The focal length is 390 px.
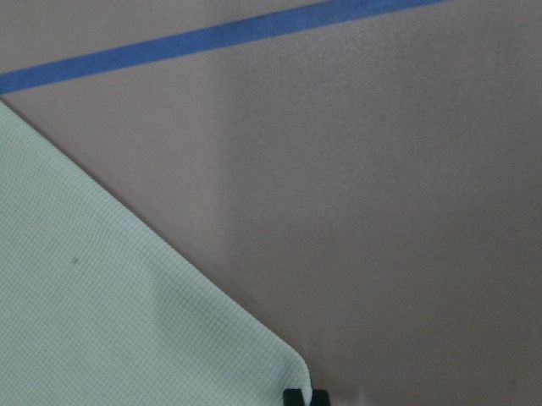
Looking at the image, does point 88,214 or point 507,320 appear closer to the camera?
point 507,320

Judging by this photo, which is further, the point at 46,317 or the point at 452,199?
the point at 46,317

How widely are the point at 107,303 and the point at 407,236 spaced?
0.132 meters

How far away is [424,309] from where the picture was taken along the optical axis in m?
0.152

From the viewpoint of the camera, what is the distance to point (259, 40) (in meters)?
0.166

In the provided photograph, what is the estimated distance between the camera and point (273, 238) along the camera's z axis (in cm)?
16.3

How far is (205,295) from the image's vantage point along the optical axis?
6.48 inches

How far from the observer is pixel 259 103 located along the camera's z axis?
16.5cm

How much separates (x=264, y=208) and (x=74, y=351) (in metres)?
0.108

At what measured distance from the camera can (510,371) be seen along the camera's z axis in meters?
0.146

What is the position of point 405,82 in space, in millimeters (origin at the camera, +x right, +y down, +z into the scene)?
(53, -47, 155)

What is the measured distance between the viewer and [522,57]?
14.7 centimetres

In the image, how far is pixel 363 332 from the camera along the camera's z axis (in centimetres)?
15.6

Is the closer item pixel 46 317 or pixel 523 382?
pixel 523 382

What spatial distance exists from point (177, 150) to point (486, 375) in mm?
153

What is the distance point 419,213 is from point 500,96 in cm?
5.4

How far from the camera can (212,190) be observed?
168 millimetres

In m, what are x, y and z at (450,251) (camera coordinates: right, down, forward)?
(0.069, 0.019, 0.151)

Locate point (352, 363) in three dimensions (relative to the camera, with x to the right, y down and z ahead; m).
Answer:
(0.032, 0.065, 0.156)

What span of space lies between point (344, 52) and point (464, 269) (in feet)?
0.321

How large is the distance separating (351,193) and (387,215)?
17 millimetres
